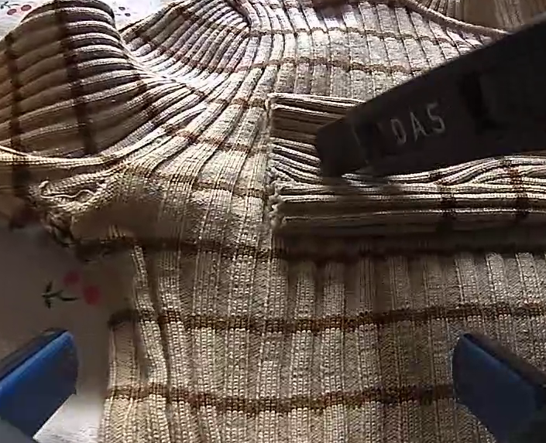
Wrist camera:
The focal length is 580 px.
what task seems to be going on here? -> folding a sweater
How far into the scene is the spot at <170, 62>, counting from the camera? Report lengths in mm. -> 262
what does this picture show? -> a beige ribbed sweater with brown stripes is spread on a white cloth with a red cherry print, with one sleeve folded across it, a dark arm marked "das" reaching over it and blue gripper tips in the lower corners.
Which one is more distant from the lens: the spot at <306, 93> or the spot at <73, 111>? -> spot at <306, 93>
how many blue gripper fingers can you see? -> there are two blue gripper fingers, one at each lower side.
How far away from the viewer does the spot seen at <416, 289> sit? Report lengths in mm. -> 182
